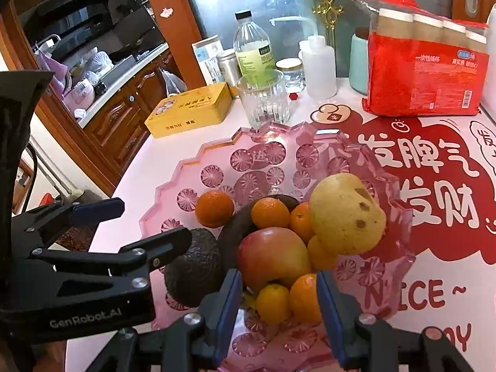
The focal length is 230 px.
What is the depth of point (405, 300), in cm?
20.3
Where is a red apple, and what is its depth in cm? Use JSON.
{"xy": [274, 257], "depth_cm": 19.1}
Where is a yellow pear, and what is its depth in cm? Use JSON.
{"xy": [347, 216], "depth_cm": 16.4}
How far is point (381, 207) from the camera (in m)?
0.204
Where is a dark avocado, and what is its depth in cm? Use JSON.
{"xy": [197, 272], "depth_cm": 18.3}
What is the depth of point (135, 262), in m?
0.095
